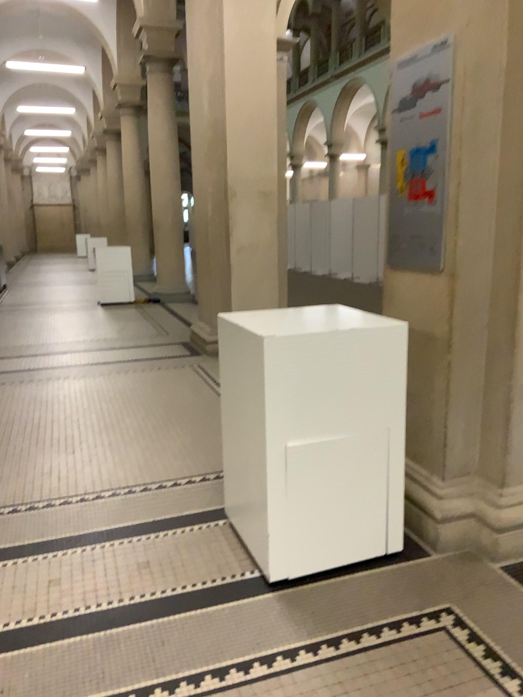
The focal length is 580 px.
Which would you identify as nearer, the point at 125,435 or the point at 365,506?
the point at 365,506

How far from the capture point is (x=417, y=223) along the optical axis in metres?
2.53

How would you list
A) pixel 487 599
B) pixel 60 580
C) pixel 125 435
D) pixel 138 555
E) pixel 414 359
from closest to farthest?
pixel 487 599 < pixel 60 580 < pixel 138 555 < pixel 414 359 < pixel 125 435

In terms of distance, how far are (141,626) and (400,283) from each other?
1.78 metres

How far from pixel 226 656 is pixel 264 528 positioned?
479mm

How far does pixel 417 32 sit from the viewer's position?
244 cm

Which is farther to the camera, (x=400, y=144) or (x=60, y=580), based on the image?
(x=400, y=144)

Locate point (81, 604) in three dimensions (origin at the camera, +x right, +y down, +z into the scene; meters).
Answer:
(-0.67, 0.96, 2.17)

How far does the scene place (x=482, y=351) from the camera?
2430 millimetres

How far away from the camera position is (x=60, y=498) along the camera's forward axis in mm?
3004

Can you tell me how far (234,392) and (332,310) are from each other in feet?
1.69

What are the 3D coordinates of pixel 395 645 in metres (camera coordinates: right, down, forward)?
(0.44, 0.99, 1.93)

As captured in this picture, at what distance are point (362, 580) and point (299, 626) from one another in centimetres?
38

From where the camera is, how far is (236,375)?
2.33m

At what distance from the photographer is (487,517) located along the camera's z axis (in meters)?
2.42

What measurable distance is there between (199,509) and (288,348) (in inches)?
47.0

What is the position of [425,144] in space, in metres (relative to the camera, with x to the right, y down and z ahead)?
(0.68, -0.85, 2.43)

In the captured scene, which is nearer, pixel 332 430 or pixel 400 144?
pixel 332 430

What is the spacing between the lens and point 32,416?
13.9 feet

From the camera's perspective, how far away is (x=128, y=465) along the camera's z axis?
3.40 metres

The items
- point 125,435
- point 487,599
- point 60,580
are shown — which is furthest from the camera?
point 125,435

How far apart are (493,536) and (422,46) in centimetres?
205

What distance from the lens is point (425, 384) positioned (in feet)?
8.72
